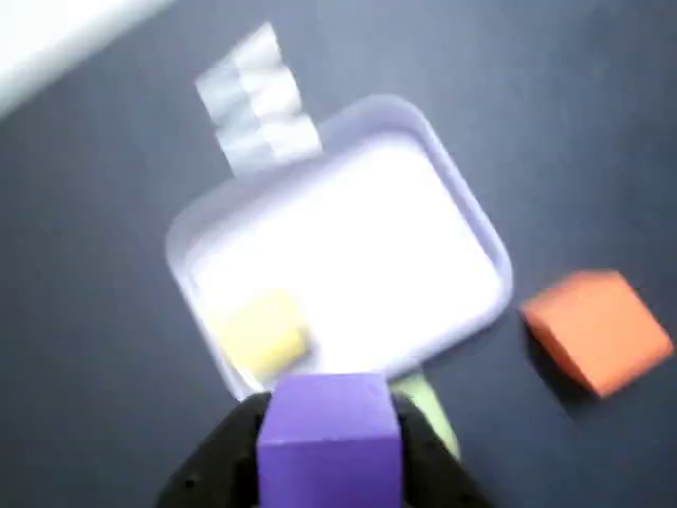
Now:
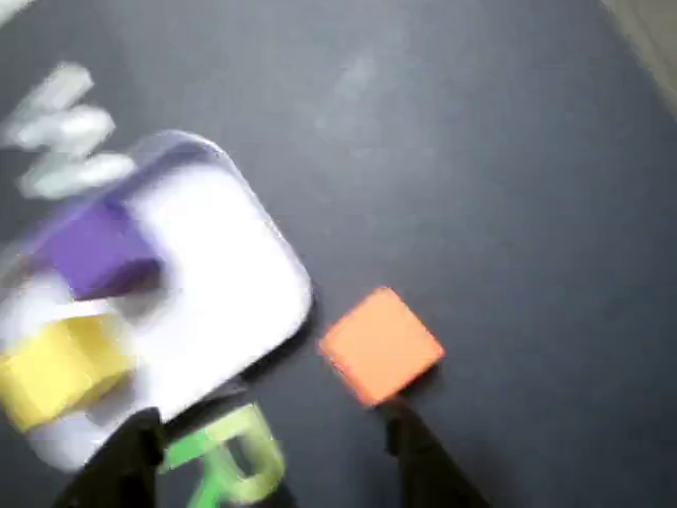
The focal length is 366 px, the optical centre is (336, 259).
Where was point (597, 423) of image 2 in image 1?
out of view
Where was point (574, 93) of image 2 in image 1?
out of view
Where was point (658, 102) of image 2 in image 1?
out of view
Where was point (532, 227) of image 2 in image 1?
out of view
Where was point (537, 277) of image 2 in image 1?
out of view
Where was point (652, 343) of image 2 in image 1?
out of view
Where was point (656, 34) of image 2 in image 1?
out of view
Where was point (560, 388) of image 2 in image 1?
out of view
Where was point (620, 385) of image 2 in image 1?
out of view
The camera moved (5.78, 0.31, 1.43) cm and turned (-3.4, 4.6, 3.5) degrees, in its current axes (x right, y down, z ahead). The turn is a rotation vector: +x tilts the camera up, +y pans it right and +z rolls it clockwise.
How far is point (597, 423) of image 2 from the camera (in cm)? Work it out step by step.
In image 1: out of view, so can't triangulate
Depth by eye ~ 14.9 cm
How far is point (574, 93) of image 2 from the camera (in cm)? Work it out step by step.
In image 1: out of view, so can't triangulate
Depth by eye ~ 14.6 cm
